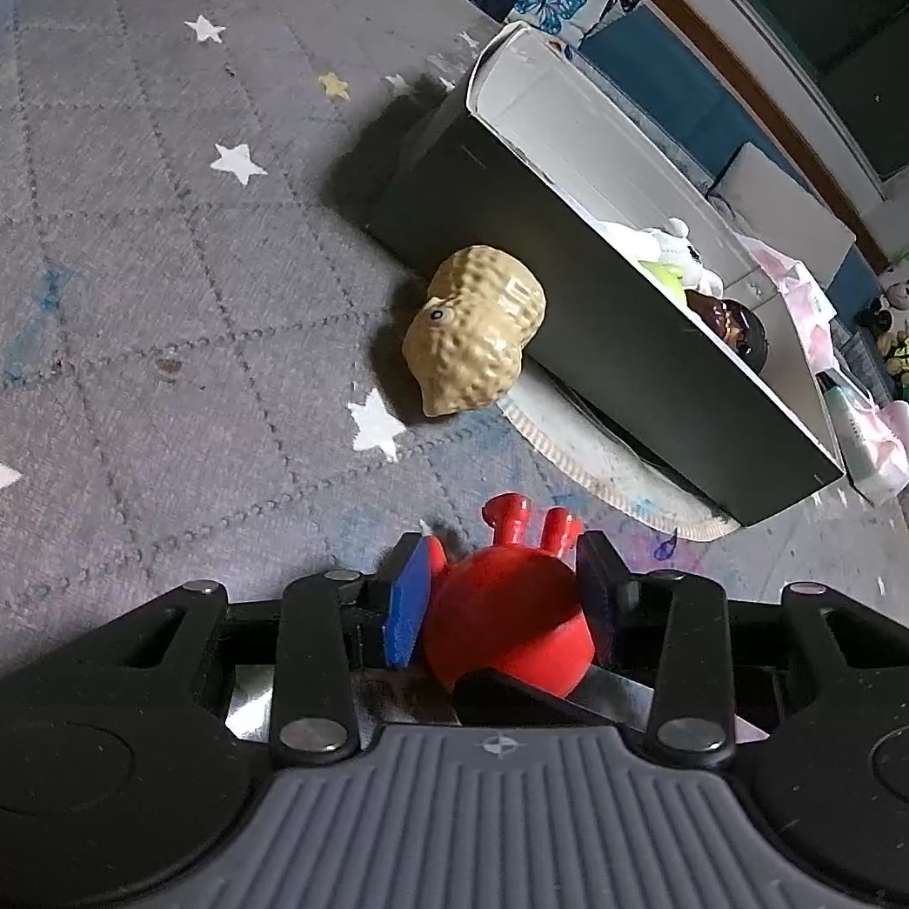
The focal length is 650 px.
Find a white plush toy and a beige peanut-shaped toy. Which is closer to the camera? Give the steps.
White plush toy: pixel (670, 246), depth ≈ 38.7 cm
Beige peanut-shaped toy: pixel (462, 349), depth ≈ 21.7 cm
Comparison: 21.7 < 38.7
Closer to the camera: beige peanut-shaped toy
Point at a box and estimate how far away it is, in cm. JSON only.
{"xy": [491, 172], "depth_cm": 23.5}
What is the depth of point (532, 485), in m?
0.26
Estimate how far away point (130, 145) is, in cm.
19.5
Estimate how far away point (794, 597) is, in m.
0.09
